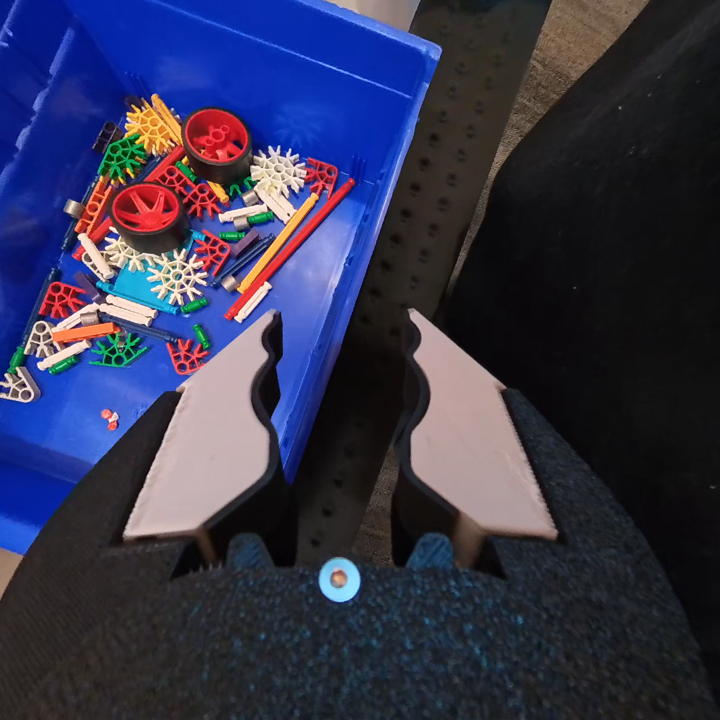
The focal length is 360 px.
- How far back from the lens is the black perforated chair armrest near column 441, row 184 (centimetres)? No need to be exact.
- 27cm.
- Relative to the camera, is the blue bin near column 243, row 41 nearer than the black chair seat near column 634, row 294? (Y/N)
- N.
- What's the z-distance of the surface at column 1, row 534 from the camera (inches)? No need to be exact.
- 7in.
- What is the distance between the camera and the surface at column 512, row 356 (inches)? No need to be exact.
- 8in.
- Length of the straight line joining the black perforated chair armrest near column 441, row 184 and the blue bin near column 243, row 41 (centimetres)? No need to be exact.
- 15cm.
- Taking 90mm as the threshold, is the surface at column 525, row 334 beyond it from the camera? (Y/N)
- Y.
